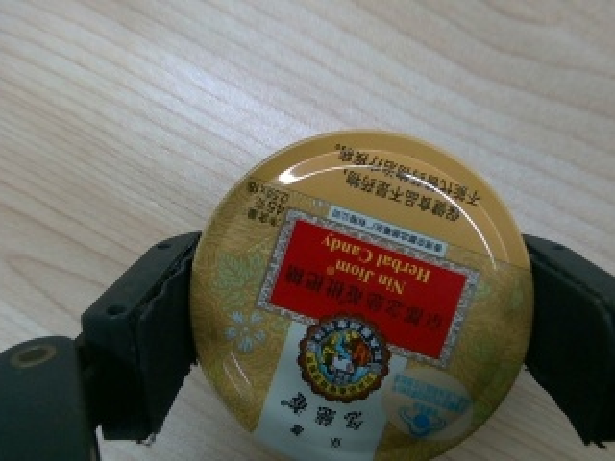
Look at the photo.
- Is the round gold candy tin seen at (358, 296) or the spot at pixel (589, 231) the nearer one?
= round gold candy tin seen at (358, 296)
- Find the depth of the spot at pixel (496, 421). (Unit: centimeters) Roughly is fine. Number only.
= 11
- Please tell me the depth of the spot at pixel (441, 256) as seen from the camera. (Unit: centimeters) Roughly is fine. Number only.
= 8
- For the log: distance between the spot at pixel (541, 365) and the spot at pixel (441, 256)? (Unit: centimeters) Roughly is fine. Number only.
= 3
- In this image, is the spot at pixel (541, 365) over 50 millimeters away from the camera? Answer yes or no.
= Yes
